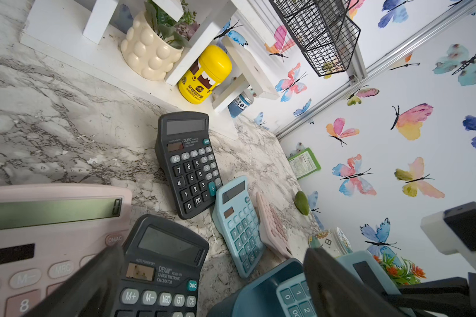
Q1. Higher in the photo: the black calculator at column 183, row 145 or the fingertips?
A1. The black calculator at column 183, row 145 is higher in the photo.

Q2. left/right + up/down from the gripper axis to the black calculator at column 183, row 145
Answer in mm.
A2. You'd move 45mm to the left and 52mm down.

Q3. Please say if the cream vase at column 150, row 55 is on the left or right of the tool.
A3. Hmm, left.

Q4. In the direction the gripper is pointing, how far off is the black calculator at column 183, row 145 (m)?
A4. About 0.211m.

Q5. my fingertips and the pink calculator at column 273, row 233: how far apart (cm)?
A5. Something like 32.5cm.

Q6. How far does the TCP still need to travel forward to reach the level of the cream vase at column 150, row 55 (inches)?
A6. 12.6in from the fingertips.

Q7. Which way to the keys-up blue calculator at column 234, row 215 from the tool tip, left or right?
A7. Right!

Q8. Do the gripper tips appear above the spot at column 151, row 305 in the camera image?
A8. Yes.

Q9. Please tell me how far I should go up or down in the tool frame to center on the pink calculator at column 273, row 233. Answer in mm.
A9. It's 225mm down.

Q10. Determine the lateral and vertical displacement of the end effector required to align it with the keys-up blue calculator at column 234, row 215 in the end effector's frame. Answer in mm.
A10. You'd move 40mm to the right and 181mm down.

